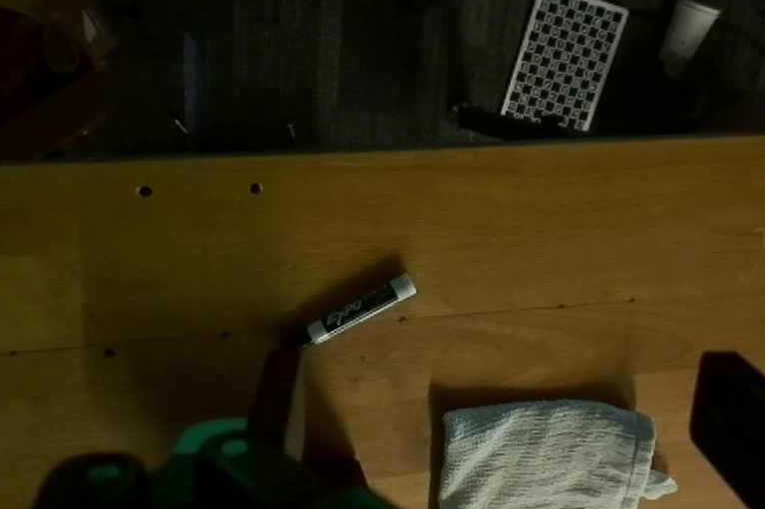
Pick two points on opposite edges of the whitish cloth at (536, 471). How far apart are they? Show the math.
Physical size ≈ 19.3 cm
Endpoints: (442, 476), (650, 465)
Size in pixels = √((650 − 442)² + (476 − 465)²) = 208 px
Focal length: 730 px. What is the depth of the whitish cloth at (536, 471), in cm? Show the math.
Depth = focal length × physical size / size in pixels = 730 × 19.3 / 208 = 67.7 cm
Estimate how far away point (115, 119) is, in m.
1.356
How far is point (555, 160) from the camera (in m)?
0.597
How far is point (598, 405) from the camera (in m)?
0.669
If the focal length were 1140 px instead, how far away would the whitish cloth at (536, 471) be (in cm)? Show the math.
Depth = focal length × physical size / size in pixels = 1140 × 19.3 / 208 = 105.8 cm
